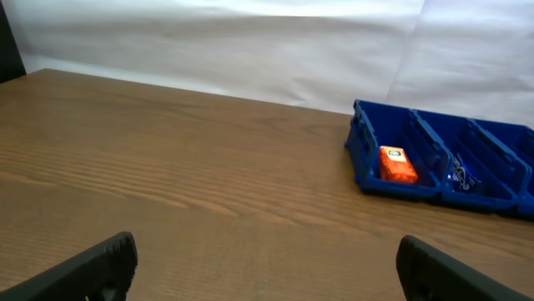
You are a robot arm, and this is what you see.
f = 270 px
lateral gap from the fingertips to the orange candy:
right by 17 cm
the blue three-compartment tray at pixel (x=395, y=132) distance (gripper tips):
45 cm
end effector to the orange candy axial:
26 cm
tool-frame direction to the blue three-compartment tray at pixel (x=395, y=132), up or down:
down
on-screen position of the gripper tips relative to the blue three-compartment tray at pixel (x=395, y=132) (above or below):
below
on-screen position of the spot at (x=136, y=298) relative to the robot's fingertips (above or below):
below
